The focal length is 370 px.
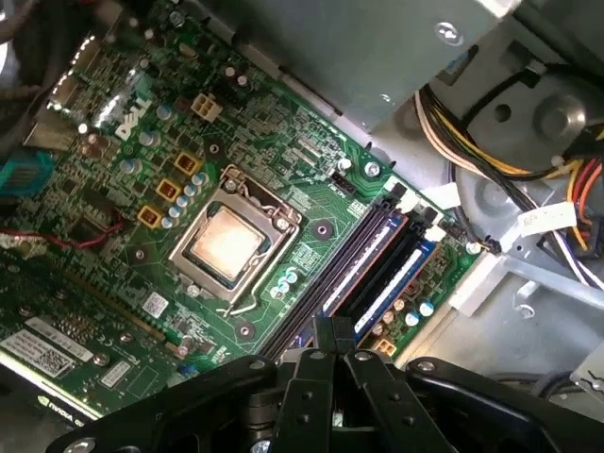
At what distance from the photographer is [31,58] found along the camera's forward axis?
5.48 inches

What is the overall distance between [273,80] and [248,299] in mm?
123

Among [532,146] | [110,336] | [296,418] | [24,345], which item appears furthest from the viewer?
[532,146]

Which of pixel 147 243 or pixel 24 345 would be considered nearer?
pixel 24 345

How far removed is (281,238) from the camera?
8.15 inches

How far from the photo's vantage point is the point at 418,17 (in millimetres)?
78

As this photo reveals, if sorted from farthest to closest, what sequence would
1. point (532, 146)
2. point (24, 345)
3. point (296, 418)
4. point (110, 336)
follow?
1. point (532, 146)
2. point (110, 336)
3. point (24, 345)
4. point (296, 418)

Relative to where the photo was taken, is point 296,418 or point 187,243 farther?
point 187,243

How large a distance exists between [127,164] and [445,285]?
0.621 feet

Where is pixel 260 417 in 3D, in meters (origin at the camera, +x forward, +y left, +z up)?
(0.106, 0.012, -0.053)

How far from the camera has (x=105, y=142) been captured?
207 mm

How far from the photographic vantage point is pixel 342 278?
7.74 inches

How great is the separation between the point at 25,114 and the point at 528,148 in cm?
25.2

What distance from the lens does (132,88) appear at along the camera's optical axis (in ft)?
0.667

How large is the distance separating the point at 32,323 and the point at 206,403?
0.123 metres

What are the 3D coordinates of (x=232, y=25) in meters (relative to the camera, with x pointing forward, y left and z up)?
(0.198, 0.037, 0.110)

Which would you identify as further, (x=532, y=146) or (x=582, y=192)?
(x=532, y=146)

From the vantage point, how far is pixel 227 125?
205 mm

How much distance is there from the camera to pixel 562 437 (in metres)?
0.077

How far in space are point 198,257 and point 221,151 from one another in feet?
0.198

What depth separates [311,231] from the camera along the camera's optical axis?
0.210 metres

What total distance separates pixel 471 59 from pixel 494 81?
0.058 ft

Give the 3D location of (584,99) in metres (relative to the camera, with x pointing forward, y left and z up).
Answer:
(0.207, -0.158, 0.074)
